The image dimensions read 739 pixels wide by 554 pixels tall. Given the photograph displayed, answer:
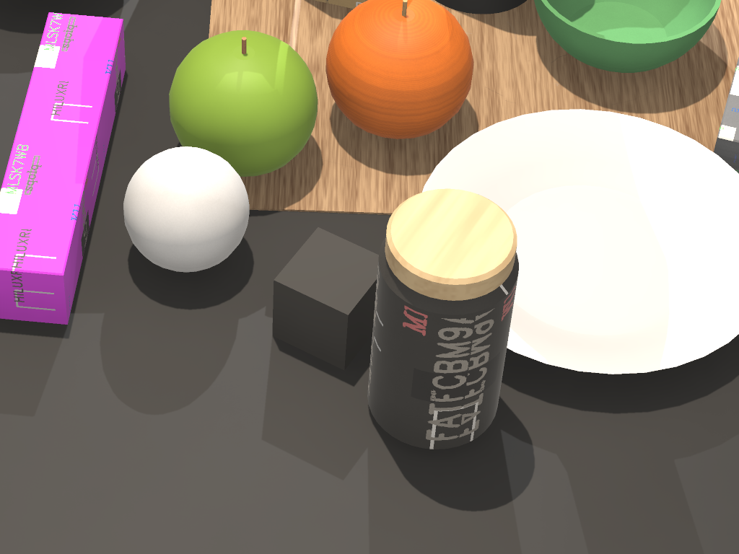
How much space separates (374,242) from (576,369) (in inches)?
5.85

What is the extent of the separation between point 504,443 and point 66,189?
268 mm

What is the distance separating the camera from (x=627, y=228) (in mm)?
1156

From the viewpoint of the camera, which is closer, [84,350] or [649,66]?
[84,350]

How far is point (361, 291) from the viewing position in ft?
3.49

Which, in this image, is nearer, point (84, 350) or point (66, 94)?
point (84, 350)

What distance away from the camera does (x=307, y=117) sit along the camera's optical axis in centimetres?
114.1

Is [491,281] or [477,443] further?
[477,443]

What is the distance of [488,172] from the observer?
3.823ft

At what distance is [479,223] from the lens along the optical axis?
0.98 m

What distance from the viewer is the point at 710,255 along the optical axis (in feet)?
3.74

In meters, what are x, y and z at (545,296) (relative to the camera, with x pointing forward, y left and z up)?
(1.119, -0.094, -0.010)

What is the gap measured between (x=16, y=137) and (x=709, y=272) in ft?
1.25

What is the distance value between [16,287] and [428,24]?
0.27m

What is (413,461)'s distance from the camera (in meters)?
1.05

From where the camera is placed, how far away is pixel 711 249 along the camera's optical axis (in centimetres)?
114.2

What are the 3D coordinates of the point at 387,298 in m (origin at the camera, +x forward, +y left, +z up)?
(0.985, -0.009, -0.010)
